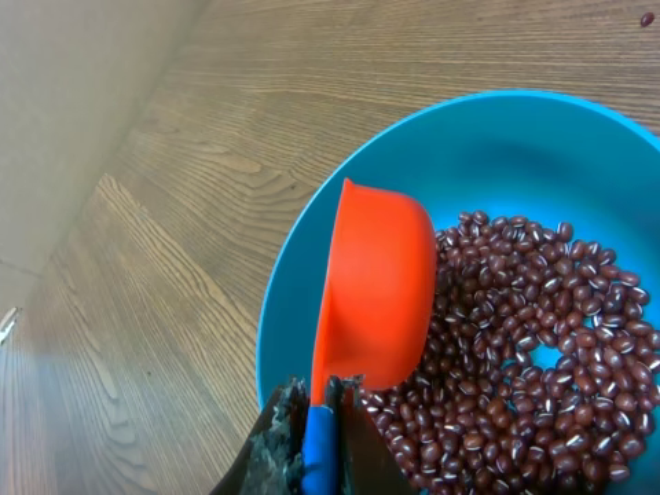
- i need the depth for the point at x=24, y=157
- About 734 millimetres from the camera.
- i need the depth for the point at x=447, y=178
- About 213 millimetres from the camera.
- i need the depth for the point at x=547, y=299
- About 182 millimetres from the camera.
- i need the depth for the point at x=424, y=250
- About 121 millimetres from the camera.
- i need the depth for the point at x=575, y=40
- About 280 millimetres from the camera.
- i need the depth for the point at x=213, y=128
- About 579 millimetres from the camera.
